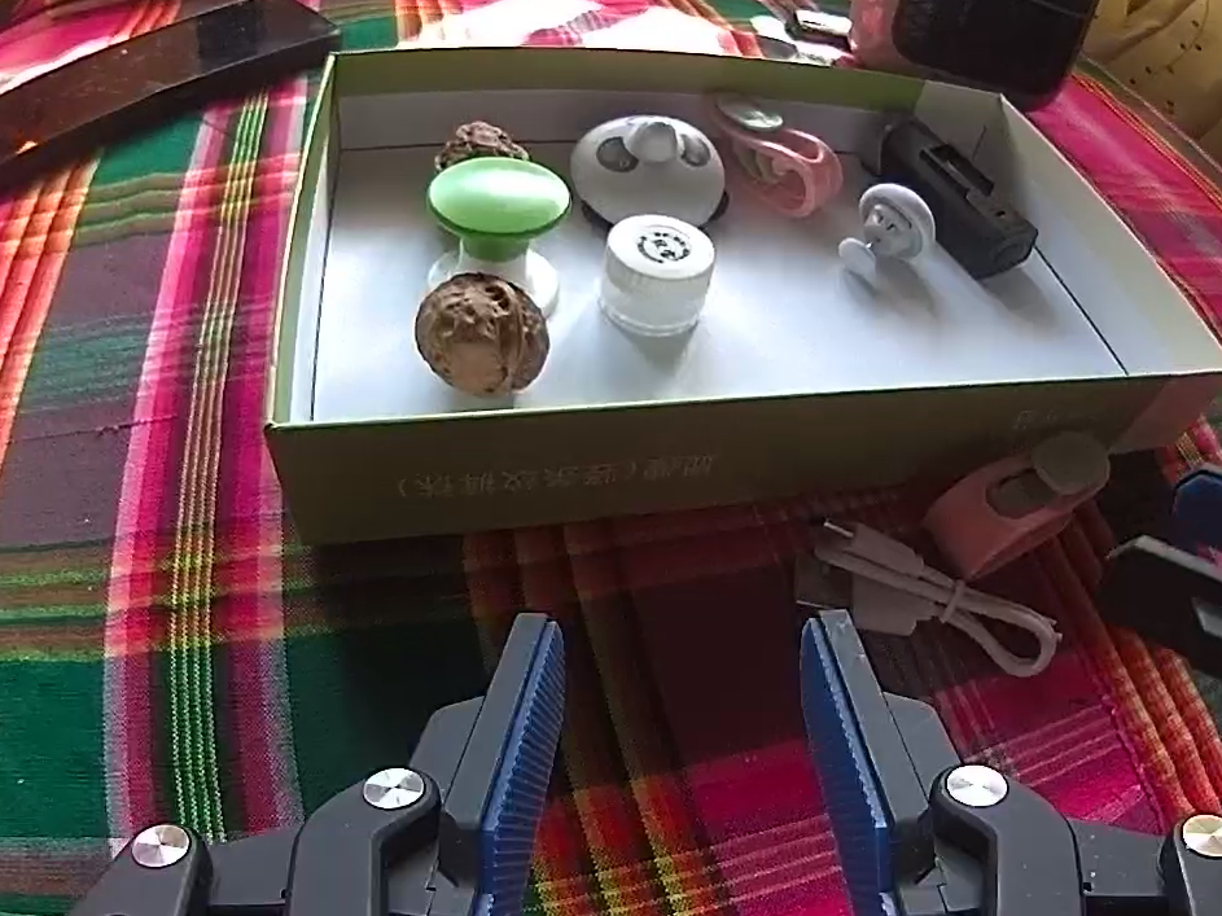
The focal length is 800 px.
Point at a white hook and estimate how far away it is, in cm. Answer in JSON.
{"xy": [888, 226], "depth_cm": 22.5}
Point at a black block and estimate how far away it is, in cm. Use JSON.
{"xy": [959, 196], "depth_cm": 24.2}
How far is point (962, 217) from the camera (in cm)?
24.0
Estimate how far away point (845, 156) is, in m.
0.276
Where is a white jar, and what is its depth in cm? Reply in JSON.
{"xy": [657, 271], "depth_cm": 18.5}
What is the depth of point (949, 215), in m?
0.244
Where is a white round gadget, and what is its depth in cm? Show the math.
Pixel: (648, 167)
Opposite edges: (569, 167), (724, 173)
Size in the image = √((724 − 569)² + (173 − 167)²) = 155 px
Actual size ≈ 4.5 cm
Depth = focal length × actual size ÷ size in the image = 800 × 4.5 ÷ 155 = 23.2 cm
